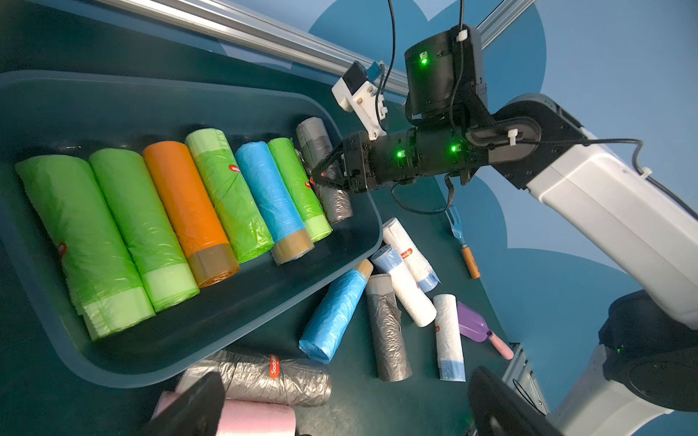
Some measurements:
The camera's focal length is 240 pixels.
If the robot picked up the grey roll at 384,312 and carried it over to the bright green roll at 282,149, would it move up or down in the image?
up

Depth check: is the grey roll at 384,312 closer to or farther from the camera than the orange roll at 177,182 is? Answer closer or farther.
farther

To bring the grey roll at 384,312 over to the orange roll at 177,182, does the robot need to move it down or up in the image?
up

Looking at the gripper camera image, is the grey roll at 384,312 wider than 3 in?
No.

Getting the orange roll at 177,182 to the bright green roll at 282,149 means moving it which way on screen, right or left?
right

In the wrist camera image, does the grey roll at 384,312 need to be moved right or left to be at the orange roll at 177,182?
left

